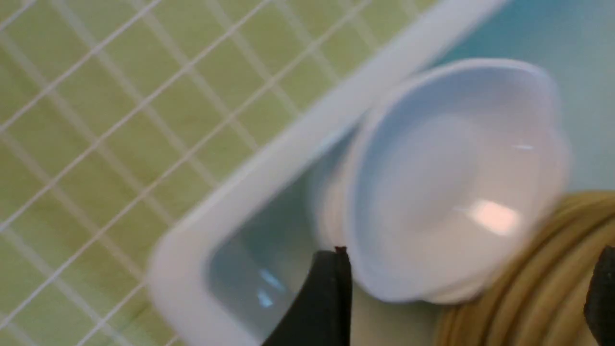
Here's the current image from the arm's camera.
I'd like the distance from the camera to pixel (597, 61). No need to be exact.

Approx. 36 cm

the depth at pixel (596, 322)? No need to be exact.

Approx. 9 cm

For this image, determine the depth of pixel (110, 260). No need to be exact.

Approx. 30 cm

Tell me the depth offset from pixel (478, 221) to pixel (573, 41). No need to be exact.

Approx. 9 cm

Depth of pixel (242, 57) from the viewer? No need to be exact.

Approx. 33 cm

